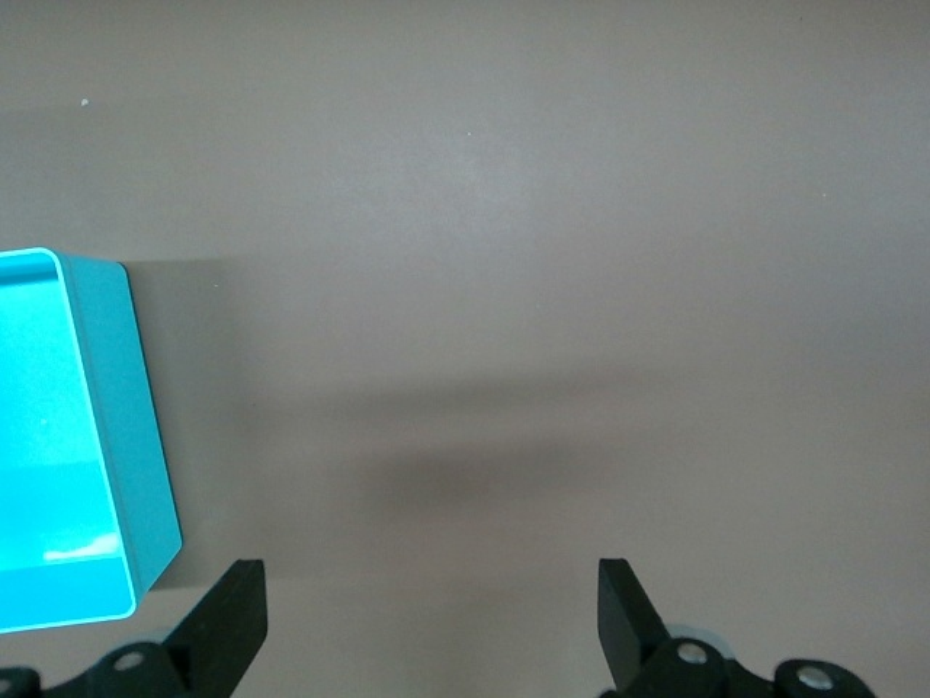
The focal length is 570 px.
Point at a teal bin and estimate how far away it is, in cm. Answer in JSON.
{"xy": [89, 519], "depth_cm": 57.6}
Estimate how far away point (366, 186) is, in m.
0.53
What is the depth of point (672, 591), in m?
0.60
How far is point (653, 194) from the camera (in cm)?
53.0
